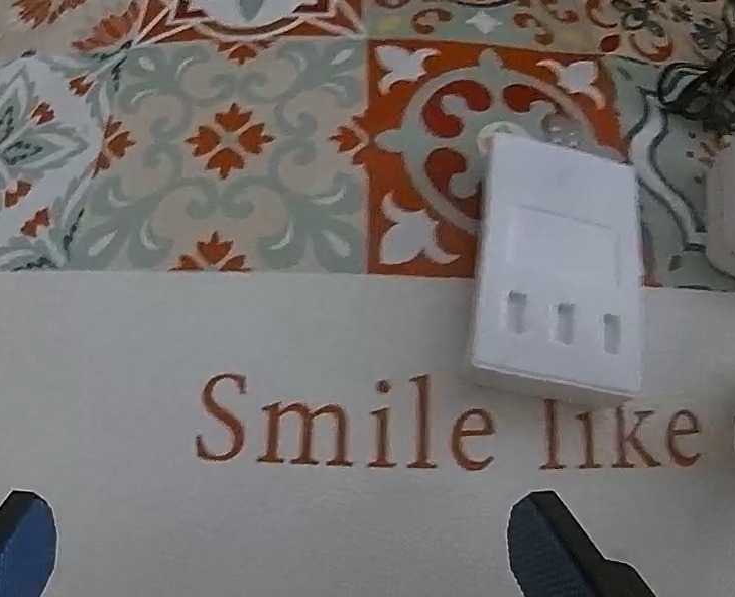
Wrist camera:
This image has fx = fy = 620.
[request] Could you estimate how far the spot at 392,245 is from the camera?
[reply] 18.6 cm.
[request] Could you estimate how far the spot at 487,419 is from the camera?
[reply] 16.6 cm.
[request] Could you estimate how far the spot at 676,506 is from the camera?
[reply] 15.6 cm.
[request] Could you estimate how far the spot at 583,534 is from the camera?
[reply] 9.6 cm.
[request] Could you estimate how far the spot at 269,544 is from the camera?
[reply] 15.0 cm.
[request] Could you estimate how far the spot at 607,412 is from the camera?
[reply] 16.7 cm.
